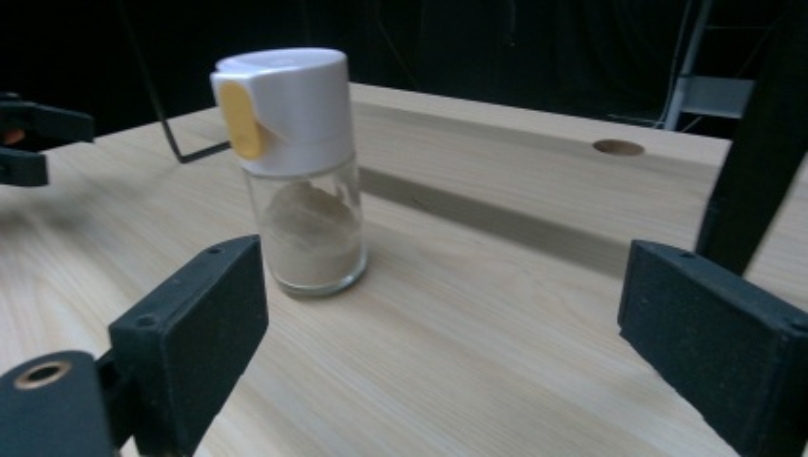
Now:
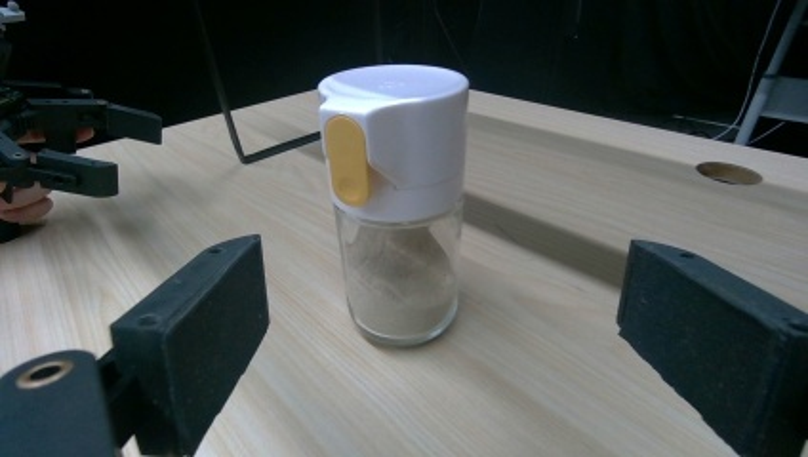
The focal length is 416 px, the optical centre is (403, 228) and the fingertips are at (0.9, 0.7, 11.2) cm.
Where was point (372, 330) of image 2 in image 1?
[286, 281]
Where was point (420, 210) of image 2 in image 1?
[311, 164]
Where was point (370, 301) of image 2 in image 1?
[282, 254]
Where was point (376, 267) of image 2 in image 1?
[288, 222]
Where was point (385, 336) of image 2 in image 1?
[299, 286]
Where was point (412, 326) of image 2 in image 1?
[323, 275]
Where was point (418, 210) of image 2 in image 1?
[309, 164]
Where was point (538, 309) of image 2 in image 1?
[440, 260]
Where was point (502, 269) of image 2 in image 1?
[412, 232]
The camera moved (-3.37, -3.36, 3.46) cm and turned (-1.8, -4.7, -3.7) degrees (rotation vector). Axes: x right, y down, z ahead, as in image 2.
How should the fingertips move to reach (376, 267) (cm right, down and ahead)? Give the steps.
Same point in image 1: (288, 222)
Lens distortion: small
Without the rotation = (288, 222) rotated by (1.8, 4.7, 3.7) degrees = (325, 203)
Shift in y = 203 − 267 = -64 px
Pixels from centre = 203 − 228 = -25 px
Depth = (focal length × move down − pixels from centre × move ahead) / shift = (416 × (-3.36) − (-25) × 3.46) / (-64) = (-1397.76 − (-86.5)) / (-64) = -1311.26 / (-64) = 20.5 cm
Right of the camera = (x − centre x) × depth / focal length = (376 − 403) × 20.5 / 416 = -1.3 cm
Down from the camera = (y − centre y) × depth / focal length = (267 − 228) × 20.5 / 416 = 1.9 cm
From the fingertips = (right, down, depth) − fingertips = (-1.3, 1.9, 20.5) − (0.9, 0.7, 11.2) = (-2.2, 1.2, 9.3) cm
Between the fingers? no
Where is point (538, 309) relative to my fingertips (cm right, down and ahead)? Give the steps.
Same point in image 1: (440, 260)
Lens distortion: small
Without the rotation = (440, 260) rotated by (1.8, 4.7, 3.7) degrees = (473, 251)
Shift in x = 473 − 538 = -65 px
Pixels from centre = 473 − 403 = 70 px
Depth = (focal length × move right − pixels from centre × move ahead) / shift = (416 × (-3.37) − 70 × 3.46) / (-65) = (-1401.92 − 242.2) / (-65) = -1644.12 / (-65) = 25.3 cm
Right of the camera = (x − centre x) × depth / focal length = (538 − 403) × 25.3 / 416 = 8.2 cm
Down from the camera = (y − centre y) × depth / focal length = (309 − 228) × 25.3 / 416 = 4.9 cm
From the fingertips = (right, down, depth) − fingertips = (8.2, 4.9, 25.3) − (0.9, 0.7, 11.2) = (7.3, 4.2, 14.1) cm
Between the fingers? no
